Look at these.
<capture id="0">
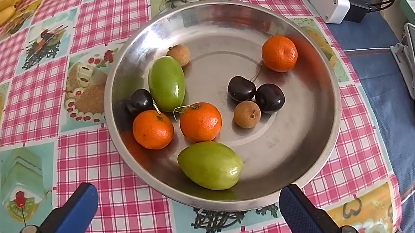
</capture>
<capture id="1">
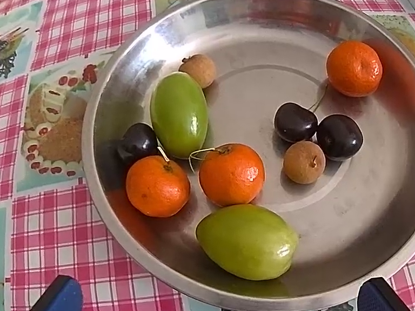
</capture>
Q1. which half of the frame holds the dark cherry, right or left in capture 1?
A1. right

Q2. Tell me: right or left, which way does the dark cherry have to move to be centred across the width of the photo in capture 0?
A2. right

